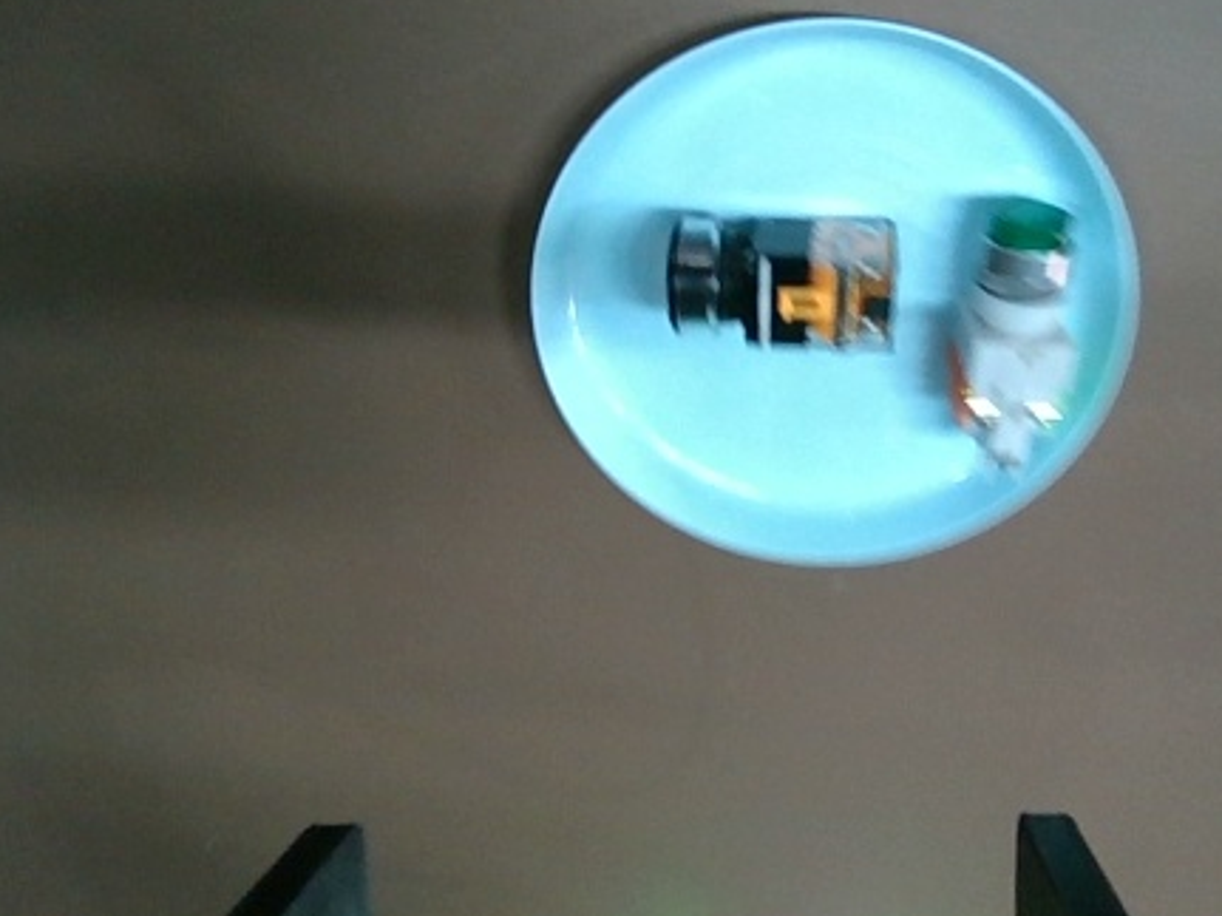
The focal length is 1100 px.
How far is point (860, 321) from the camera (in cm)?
32.0
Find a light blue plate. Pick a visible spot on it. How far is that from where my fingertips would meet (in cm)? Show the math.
Where the fingertips would meet: pixel (700, 841), depth: about 16.4 cm
Light blue plate: pixel (806, 458), depth: about 38.5 cm
Ahead = object depth - fingertip depth = 38.5 - 16.4 = 22.1 cm
Right of the fingertips: about 2.3 cm
Down from the fingertips: about -5.1 cm
Distance = sqrt(ahead^2 + right^2 + down^2) = sqrt(22.1^2 + 2.3^2 + (-5.1)^2) = 22.8 cm
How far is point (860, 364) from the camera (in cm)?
36.5
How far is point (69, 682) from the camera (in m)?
0.46
